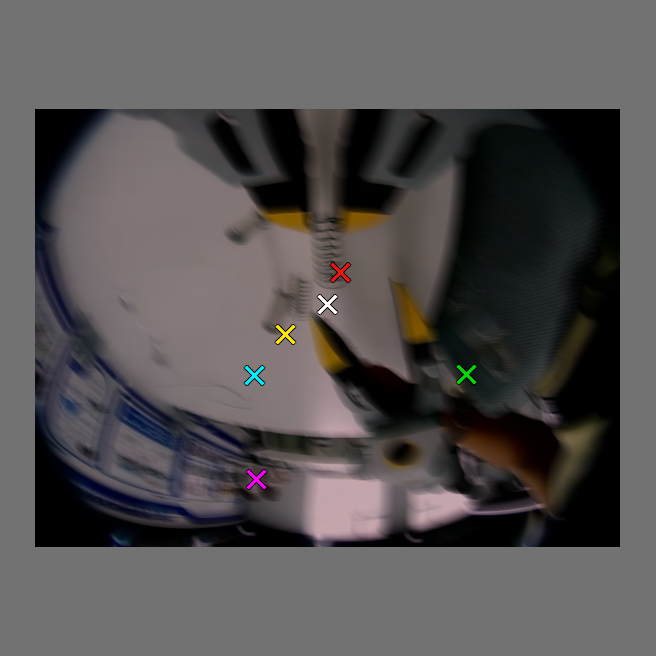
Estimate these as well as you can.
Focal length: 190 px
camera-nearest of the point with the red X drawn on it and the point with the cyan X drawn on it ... the point with the red X drawn on it
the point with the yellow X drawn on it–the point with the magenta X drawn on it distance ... 266.7 cm
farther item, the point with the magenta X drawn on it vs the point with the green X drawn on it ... the point with the magenta X drawn on it
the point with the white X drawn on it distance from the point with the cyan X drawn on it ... 24.6 cm
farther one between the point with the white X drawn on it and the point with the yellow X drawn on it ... the point with the yellow X drawn on it
